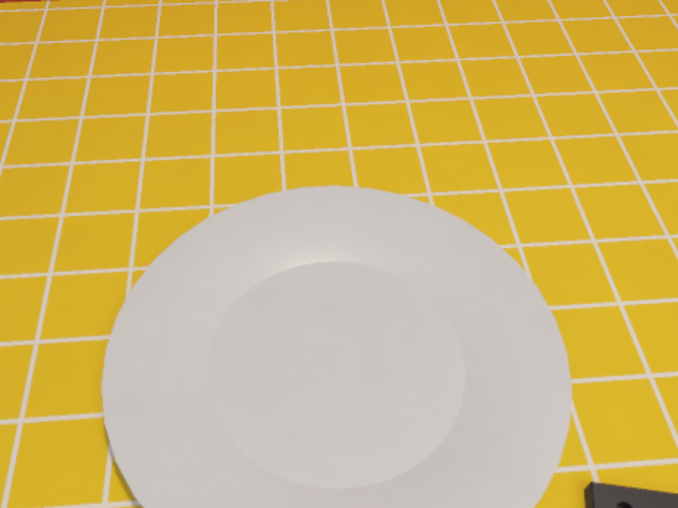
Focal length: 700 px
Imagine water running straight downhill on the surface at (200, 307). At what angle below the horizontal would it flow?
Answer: 20°.
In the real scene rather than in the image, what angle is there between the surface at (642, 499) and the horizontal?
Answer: 0°.
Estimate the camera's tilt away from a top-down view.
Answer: 39°.
